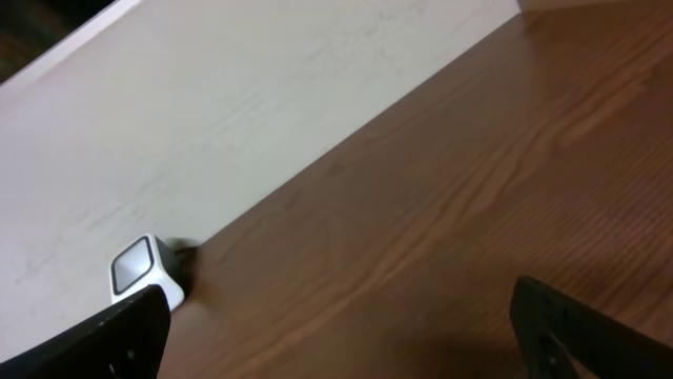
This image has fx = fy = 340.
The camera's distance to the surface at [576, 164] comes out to 29.8 centimeters.
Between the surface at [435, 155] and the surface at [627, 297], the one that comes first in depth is the surface at [627, 297].
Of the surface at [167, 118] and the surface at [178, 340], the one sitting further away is the surface at [167, 118].
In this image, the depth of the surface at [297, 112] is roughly 58.9 centimeters.
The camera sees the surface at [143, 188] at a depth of 57.2 centimeters.
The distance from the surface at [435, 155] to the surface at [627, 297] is 25.3 centimeters.
